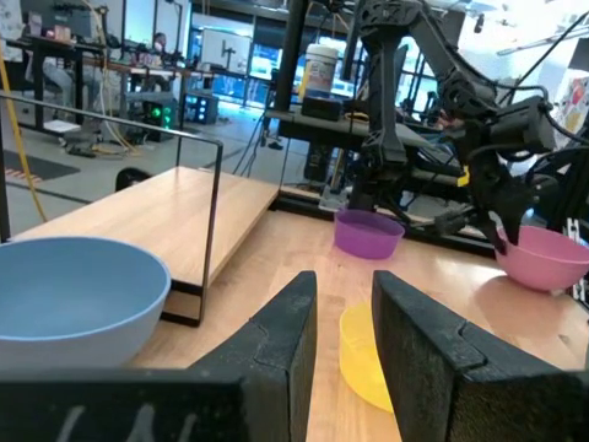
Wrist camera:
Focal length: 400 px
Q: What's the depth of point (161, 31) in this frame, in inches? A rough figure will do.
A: 178 inches
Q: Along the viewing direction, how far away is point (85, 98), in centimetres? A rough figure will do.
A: 426 centimetres
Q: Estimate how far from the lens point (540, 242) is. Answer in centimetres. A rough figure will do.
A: 68 centimetres
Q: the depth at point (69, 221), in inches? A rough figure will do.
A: 18 inches
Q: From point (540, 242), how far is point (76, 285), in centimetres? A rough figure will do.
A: 71 centimetres
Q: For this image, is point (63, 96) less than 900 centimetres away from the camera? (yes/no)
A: Yes
